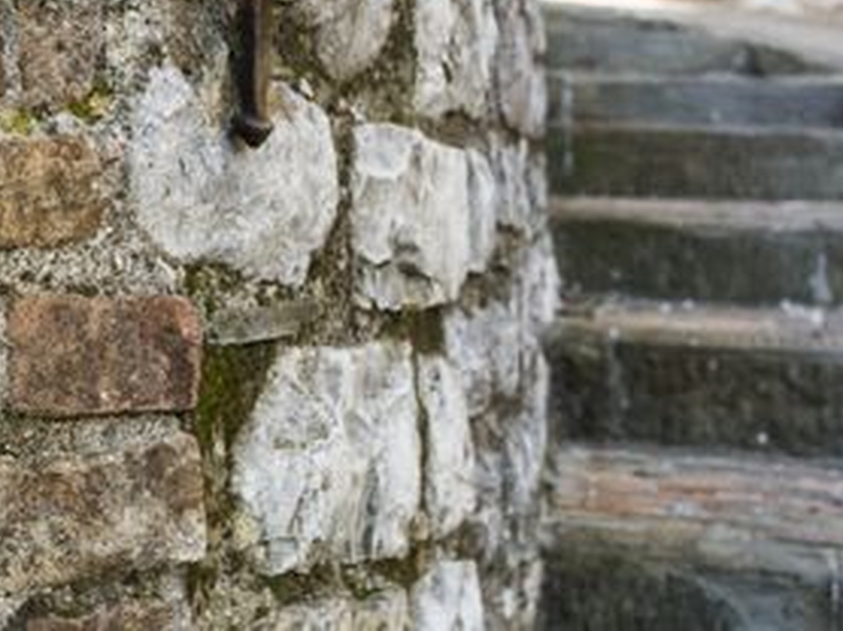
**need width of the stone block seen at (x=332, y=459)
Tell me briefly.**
Maybe 0.15 m.

